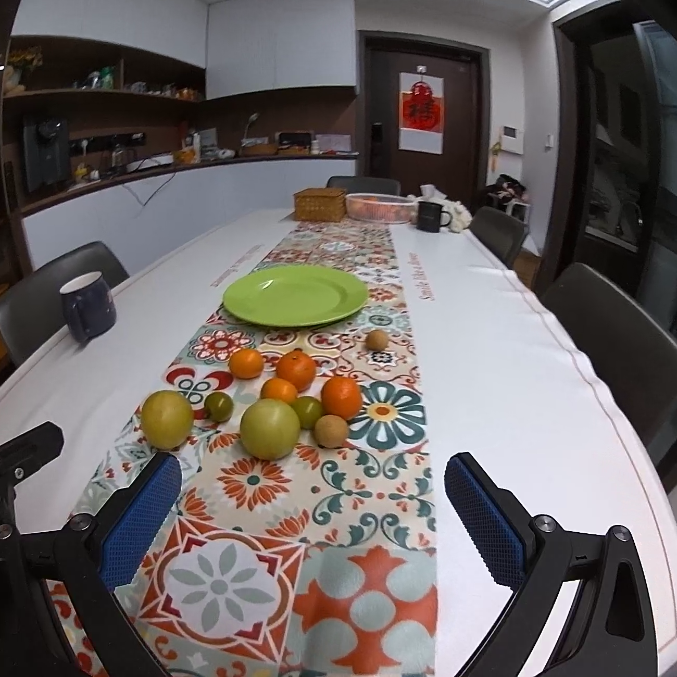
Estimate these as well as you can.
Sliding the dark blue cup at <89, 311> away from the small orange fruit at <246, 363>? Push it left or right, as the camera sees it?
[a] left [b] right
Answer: [a] left
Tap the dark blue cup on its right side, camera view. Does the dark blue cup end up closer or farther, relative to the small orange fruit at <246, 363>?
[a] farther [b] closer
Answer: [a] farther
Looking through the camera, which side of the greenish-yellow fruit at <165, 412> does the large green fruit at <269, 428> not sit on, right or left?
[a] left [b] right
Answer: [a] left
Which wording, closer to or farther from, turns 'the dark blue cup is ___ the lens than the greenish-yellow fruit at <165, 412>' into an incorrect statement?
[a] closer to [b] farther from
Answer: [a] closer to
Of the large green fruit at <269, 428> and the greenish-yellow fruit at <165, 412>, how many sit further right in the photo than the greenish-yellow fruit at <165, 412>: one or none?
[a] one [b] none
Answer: [a] one
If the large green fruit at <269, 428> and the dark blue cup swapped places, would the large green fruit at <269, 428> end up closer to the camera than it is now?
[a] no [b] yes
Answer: [a] no
